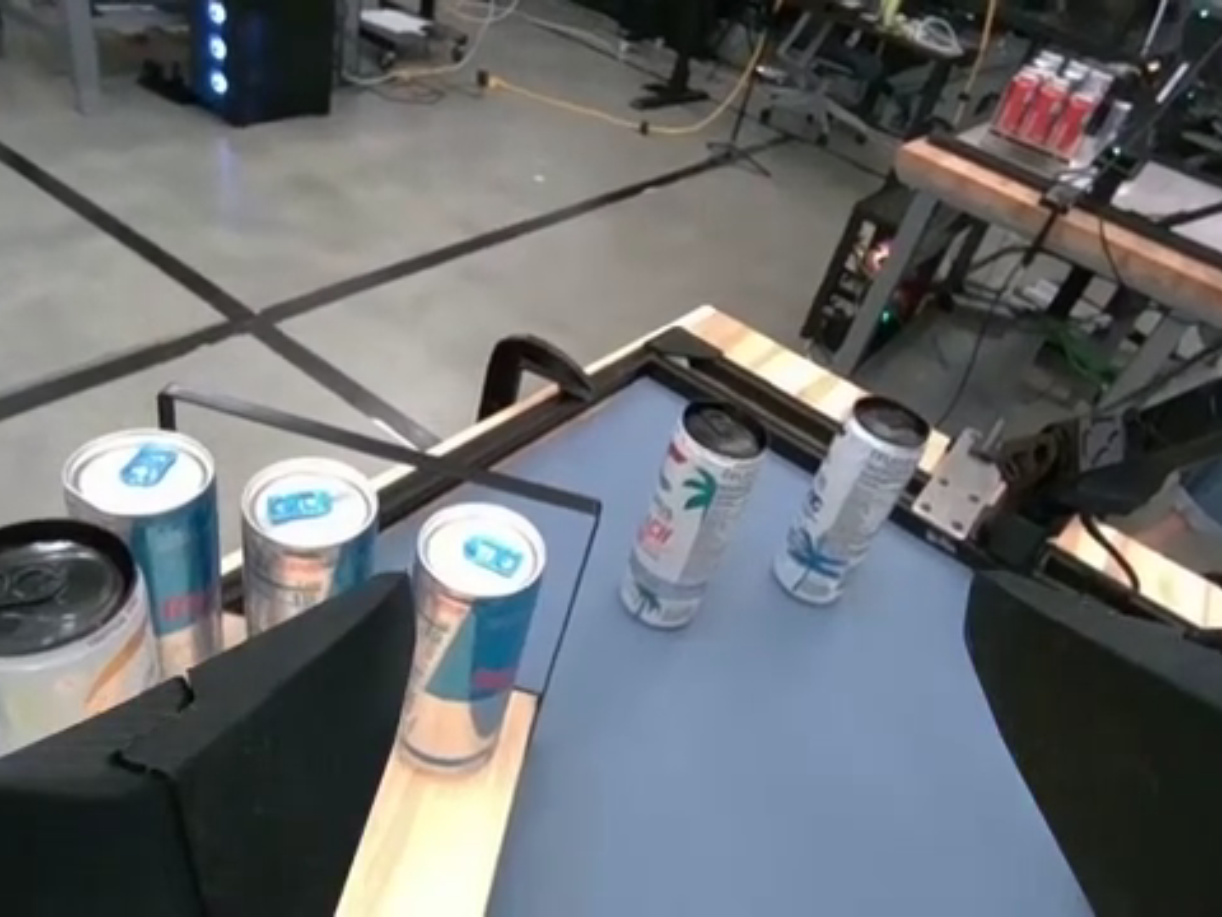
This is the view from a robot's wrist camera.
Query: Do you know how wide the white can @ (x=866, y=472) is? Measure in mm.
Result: Around 55 millimetres
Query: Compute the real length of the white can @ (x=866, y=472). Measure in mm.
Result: Around 161 millimetres
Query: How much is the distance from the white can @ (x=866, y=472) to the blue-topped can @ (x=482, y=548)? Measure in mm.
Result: Around 296 millimetres
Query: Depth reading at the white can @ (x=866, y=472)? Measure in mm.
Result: Around 537 millimetres
